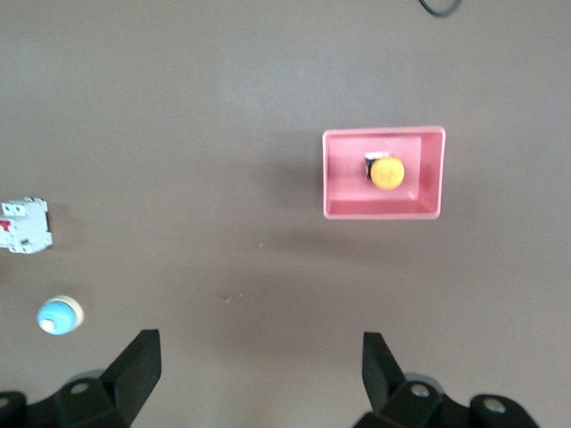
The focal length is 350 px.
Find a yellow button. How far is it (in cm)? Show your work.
Pixel: (387, 169)
Edge pixels: (370, 173), (403, 173)
Size in pixels = 403 − 370 = 33 px
Actual size ≈ 3.9 cm
Distance = focal length × actual size / size in pixels = 350 × 3.9 / 33 = 41.4 cm
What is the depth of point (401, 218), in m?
0.51
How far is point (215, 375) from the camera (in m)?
0.60
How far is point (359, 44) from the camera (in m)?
0.46
